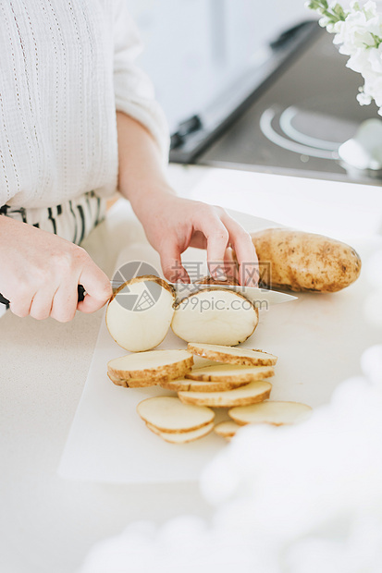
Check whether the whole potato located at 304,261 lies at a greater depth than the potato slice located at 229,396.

yes

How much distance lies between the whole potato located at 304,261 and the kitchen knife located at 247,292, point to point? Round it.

6 cm

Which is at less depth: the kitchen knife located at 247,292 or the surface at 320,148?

the kitchen knife located at 247,292

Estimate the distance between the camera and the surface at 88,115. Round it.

78 cm

